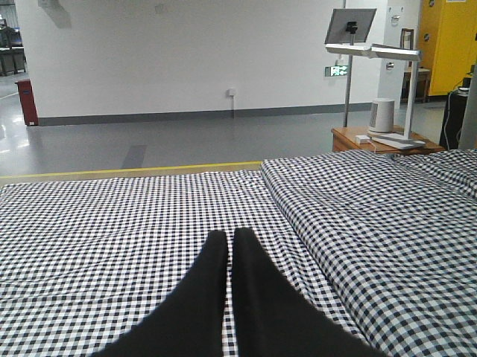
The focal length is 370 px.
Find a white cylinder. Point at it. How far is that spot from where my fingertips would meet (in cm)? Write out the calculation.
Where the fingertips would meet: pixel (231, 255), depth ≈ 12.0 cm
White cylinder: pixel (381, 123), depth ≈ 197.4 cm
Ahead = object depth − fingertip depth = 197.4 − 12.0 = 185.4 cm
Right of the fingertips ≈ 80.1 cm
Down from the fingertips ≈ -24.7 cm
Straight-line distance = √(ahead² + right² + down²) = √(185.4² + 80.1² + (-24.7)²) = 203.5 cm
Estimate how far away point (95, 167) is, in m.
3.134
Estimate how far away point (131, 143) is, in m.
3.760
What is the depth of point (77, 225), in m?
1.132
